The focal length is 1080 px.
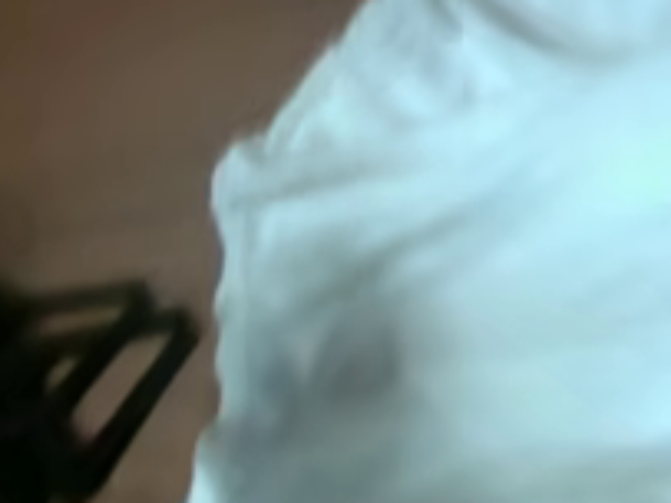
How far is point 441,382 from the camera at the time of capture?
1.447ft

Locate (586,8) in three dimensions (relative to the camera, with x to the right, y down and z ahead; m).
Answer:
(0.101, -0.097, 0.422)

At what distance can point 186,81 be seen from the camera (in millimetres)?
584

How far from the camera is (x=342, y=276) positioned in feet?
1.594

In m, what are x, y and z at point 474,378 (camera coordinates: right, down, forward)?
(0.057, 0.051, 0.430)

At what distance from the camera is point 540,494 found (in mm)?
402

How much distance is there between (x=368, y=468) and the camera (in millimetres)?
459

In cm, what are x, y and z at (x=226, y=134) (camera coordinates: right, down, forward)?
(-5.3, -5.9, 55.4)

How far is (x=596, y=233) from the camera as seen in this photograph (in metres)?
0.403

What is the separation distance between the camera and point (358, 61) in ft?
1.633

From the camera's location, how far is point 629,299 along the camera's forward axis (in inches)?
15.34

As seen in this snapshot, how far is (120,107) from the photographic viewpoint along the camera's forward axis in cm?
61.9
